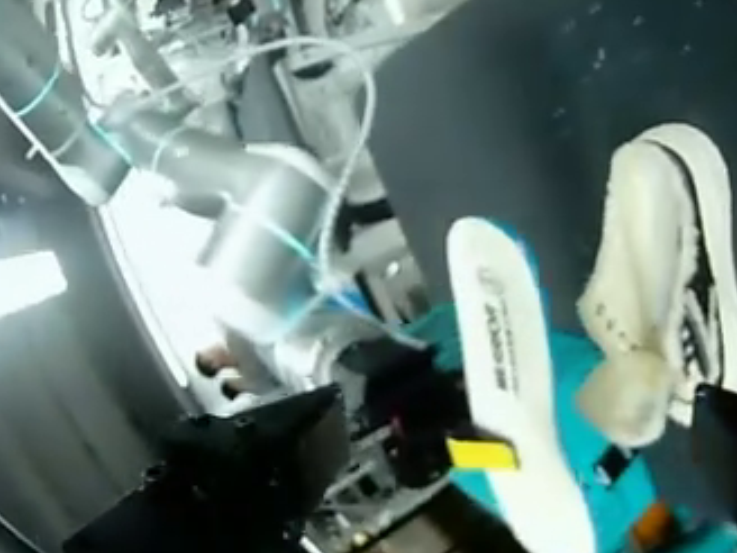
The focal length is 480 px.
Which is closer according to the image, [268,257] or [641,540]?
[268,257]

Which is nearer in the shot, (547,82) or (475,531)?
(547,82)

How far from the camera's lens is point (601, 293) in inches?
12.11

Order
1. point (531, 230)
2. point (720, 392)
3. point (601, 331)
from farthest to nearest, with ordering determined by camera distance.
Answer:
point (531, 230), point (601, 331), point (720, 392)

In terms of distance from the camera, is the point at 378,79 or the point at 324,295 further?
the point at 378,79

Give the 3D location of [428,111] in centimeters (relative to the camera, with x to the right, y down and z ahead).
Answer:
(6.9, -20.7, 57.3)

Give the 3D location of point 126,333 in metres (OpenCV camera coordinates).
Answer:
(-2.878, 0.702, 5.022)

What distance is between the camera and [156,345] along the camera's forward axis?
5.144 m

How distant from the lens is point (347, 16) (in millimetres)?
2327

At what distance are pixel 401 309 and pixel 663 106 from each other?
1.322 m

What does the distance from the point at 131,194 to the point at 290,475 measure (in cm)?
555.7

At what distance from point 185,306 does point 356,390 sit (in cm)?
534.3

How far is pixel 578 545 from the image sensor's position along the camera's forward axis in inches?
9.22

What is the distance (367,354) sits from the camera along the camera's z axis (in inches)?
14.91

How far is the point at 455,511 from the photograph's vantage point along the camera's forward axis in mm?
3819

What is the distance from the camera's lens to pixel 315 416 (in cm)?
10.2

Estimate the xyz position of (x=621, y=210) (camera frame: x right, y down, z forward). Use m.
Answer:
(0.170, -0.044, 0.288)

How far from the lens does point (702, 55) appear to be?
0.719 feet

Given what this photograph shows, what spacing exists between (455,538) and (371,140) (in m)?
3.884

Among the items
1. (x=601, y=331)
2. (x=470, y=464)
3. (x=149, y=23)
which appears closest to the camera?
(x=470, y=464)

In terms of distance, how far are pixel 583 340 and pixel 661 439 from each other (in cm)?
15.7

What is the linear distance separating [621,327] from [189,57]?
4.656 m

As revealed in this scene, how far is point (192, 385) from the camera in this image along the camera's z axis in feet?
17.604
